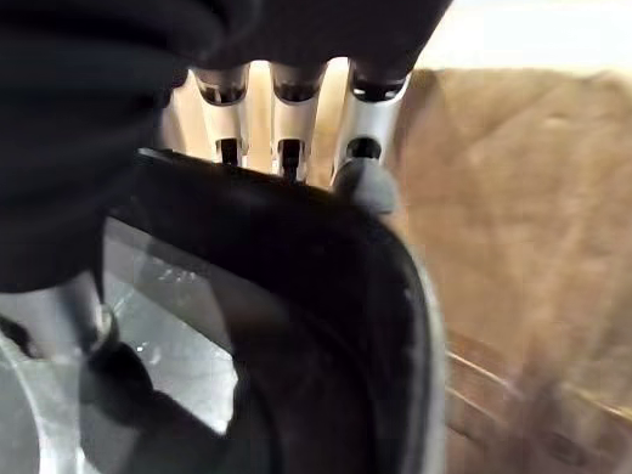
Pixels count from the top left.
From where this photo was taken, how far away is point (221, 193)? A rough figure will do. 11 cm.
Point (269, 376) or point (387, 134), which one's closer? Point (269, 376).
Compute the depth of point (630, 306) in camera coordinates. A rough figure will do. 15 cm.
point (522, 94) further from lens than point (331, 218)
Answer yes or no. Yes.
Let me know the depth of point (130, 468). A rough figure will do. 9 cm.
